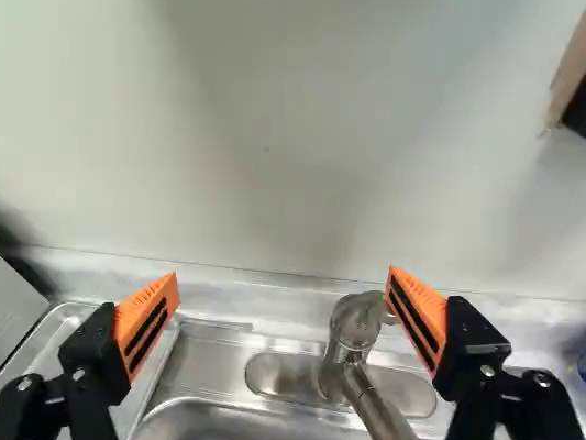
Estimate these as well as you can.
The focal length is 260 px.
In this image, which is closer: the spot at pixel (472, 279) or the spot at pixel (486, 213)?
The spot at pixel (486, 213).
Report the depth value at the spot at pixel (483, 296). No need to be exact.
~0.38 m.
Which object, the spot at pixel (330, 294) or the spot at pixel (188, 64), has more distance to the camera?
The spot at pixel (330, 294).
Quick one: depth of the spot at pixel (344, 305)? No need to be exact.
~0.26 m.
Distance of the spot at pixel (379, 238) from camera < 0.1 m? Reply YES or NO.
NO.
